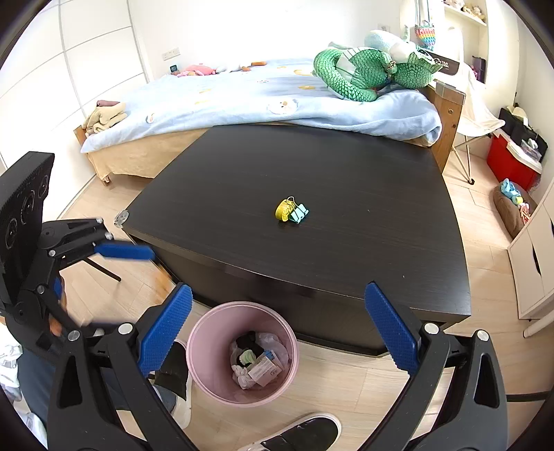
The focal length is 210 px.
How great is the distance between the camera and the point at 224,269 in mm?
260

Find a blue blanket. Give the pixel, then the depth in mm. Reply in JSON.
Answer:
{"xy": [242, 101], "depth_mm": 558}

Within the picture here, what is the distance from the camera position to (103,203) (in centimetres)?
108.9

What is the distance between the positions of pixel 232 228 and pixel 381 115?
430 millimetres

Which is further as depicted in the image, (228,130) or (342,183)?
(228,130)

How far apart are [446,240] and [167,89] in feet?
5.40

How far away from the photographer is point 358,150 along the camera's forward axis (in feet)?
1.28

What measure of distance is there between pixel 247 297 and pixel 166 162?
0.68 metres

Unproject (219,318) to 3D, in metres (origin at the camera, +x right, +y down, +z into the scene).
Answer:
(-0.118, 0.193, 0.401)

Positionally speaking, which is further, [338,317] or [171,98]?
[171,98]

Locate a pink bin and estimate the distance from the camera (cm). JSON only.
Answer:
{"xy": [200, 350], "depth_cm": 36.4}

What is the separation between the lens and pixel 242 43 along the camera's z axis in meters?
1.22

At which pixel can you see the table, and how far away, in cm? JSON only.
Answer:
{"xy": [346, 166], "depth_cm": 35.5}

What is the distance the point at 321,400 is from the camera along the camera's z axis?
0.39 metres

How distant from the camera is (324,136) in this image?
438 mm

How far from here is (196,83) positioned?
3.741 feet

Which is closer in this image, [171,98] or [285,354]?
[285,354]

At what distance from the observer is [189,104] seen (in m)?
0.62

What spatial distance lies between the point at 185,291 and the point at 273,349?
0.47 metres

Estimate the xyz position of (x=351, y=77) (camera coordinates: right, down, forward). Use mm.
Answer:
(206, -402, 456)
